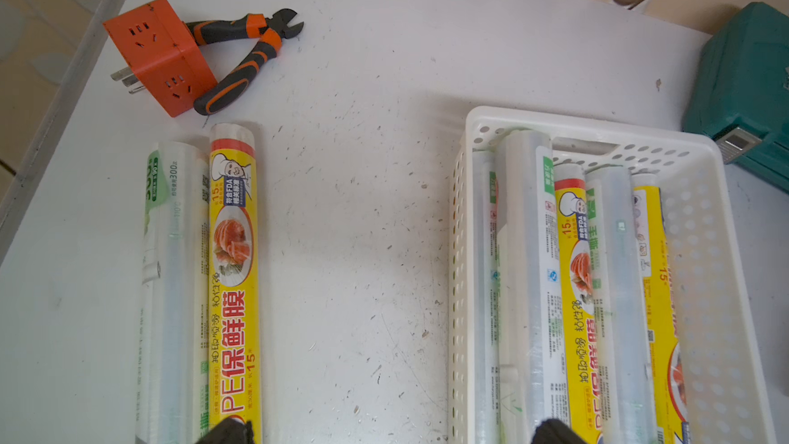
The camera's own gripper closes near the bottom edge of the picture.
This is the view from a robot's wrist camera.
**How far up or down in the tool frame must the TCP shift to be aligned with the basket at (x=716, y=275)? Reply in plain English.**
Go 49 mm down.

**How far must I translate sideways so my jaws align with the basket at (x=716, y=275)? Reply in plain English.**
304 mm right, more or less.

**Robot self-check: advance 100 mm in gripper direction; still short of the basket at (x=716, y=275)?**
yes

